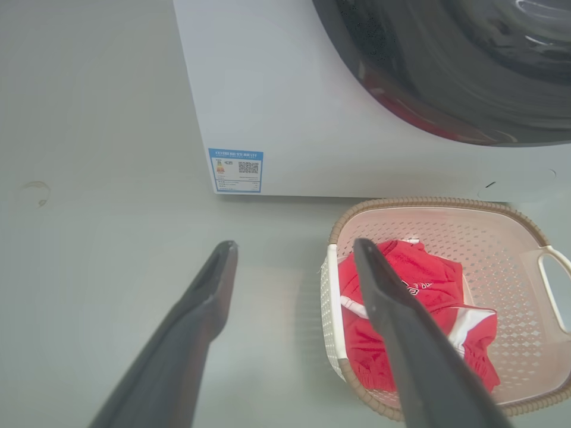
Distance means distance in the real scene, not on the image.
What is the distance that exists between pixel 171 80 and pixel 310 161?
1.325ft

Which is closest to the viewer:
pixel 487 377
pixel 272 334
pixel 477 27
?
pixel 477 27

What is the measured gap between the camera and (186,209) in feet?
1.62

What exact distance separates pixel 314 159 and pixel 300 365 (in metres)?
0.29

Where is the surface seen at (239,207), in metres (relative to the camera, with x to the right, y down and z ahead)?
(-0.076, -0.011, 0.502)

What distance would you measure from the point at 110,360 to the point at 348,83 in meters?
0.45

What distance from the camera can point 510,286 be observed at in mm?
387

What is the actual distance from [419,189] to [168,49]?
607mm

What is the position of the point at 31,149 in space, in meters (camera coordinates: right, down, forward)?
(-0.440, -0.112, 0.520)

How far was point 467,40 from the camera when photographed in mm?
206

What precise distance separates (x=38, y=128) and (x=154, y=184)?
24.9 centimetres

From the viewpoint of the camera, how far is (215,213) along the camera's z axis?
0.49 meters

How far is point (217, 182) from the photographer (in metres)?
0.45

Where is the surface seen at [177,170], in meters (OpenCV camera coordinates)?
(-0.187, -0.075, 0.525)

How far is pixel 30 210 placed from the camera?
471 millimetres

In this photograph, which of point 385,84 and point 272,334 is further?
point 272,334

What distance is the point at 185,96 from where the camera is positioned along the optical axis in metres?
0.60

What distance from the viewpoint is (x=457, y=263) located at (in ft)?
1.29

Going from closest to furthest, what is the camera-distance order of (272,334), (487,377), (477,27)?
(477,27)
(487,377)
(272,334)

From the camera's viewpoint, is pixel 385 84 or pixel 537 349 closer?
pixel 385 84

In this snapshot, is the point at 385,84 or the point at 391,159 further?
the point at 391,159

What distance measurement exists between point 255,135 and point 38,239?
0.38 metres

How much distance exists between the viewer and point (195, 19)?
0.23 m
